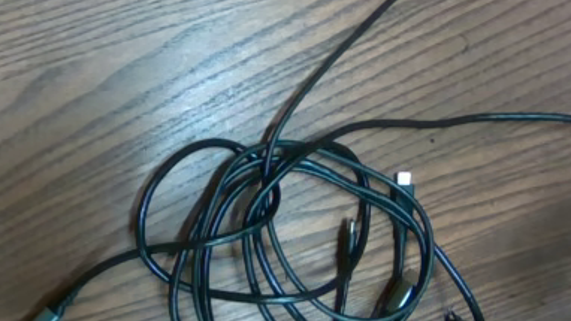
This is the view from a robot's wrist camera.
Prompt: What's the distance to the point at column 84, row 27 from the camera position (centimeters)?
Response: approx. 25.0 centimeters

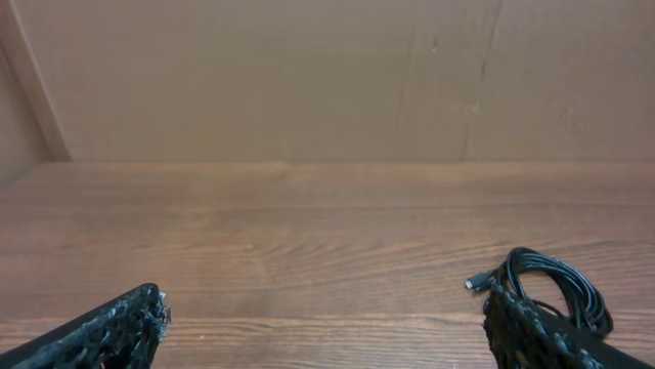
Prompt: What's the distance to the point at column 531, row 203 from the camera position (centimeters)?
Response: approx. 56.8 centimeters

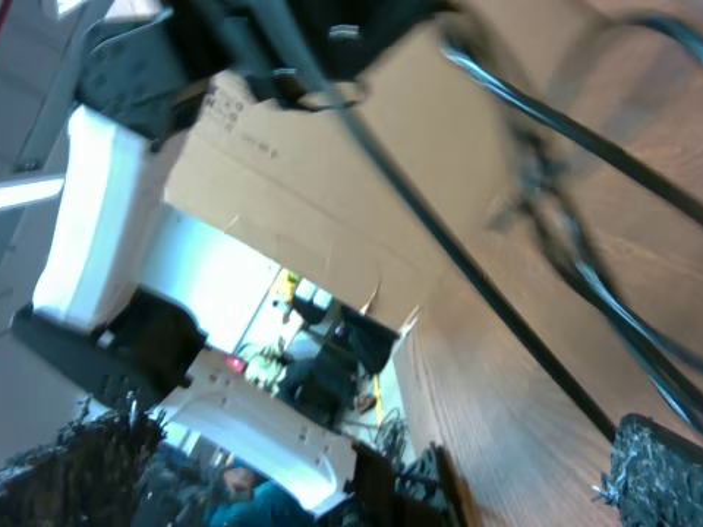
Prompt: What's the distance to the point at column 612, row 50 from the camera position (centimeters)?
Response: approx. 82.2 centimeters

